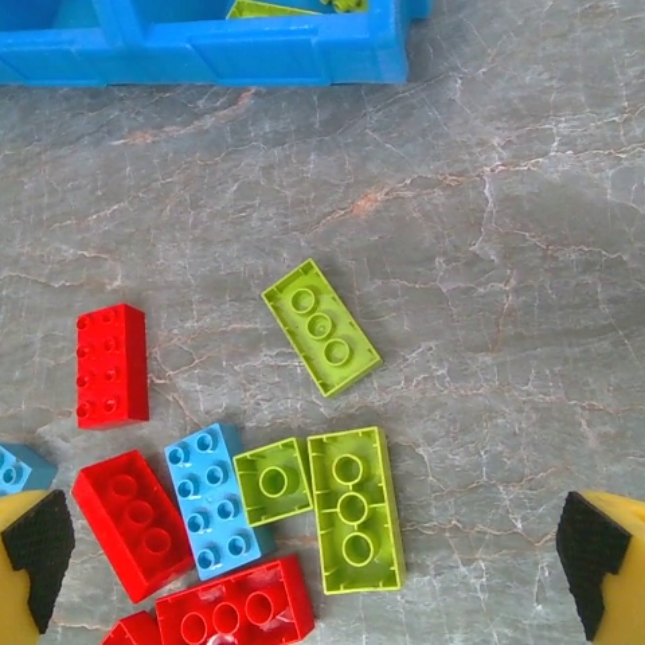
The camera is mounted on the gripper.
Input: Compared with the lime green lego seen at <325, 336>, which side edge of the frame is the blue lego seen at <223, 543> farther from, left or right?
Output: right
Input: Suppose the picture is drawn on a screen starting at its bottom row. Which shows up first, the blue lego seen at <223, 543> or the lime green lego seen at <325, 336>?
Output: the blue lego
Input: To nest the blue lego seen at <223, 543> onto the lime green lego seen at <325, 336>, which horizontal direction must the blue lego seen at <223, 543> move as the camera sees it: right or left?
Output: right
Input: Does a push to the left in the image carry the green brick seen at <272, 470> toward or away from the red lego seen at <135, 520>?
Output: toward
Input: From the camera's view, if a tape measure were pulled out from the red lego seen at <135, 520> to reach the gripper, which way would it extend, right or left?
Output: right
